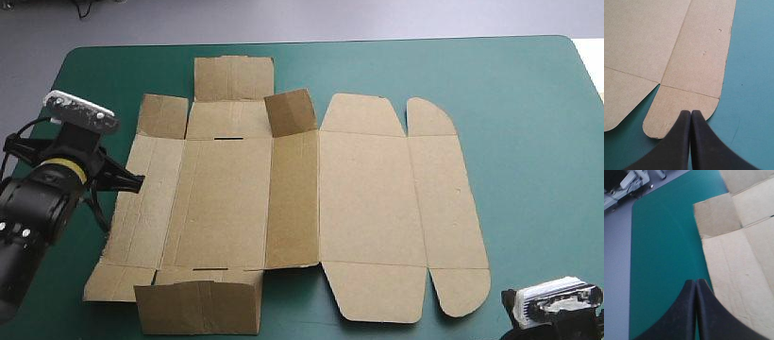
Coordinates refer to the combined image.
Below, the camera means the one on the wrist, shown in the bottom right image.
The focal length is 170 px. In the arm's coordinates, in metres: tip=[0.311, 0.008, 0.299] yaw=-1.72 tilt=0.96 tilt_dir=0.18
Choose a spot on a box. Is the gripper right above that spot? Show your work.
Box: at (758, 259)
Going straight down, the gripper lands at: (753, 323)
Error right in the picture ≈ 0.033 m
Error up in the picture ≈ 0.112 m
Picture right, in the arm's axes = (cos(yaw), sin(yaw)) = (cos(-1.72), sin(-1.72)) = (-0.149, -0.989)
Picture up, in the arm's axes = (-sin(yaw), cos(yaw)) = (0.989, -0.149)
Move = error right × picture right + error up × picture up = 0.033 × (-0.149, -0.989) + 0.112 × (0.989, -0.149) = (0.106, -0.049) m
New position = tip + move = (0.311, 0.008) + (0.106, -0.049) = (0.417, -0.041) m
Length of the move = √(0.106² + (-0.049)²) = 0.117 m
Lined up (within 0.02 m)? 0.117 ≥ 0.02, so no
